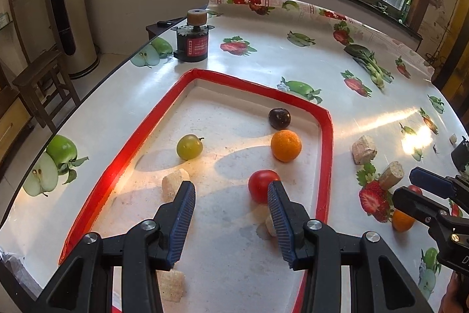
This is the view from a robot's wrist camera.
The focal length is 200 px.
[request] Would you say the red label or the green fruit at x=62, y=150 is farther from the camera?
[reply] the red label
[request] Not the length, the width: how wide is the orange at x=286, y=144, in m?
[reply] approx. 0.034 m
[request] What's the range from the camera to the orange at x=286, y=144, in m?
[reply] approx. 0.210 m
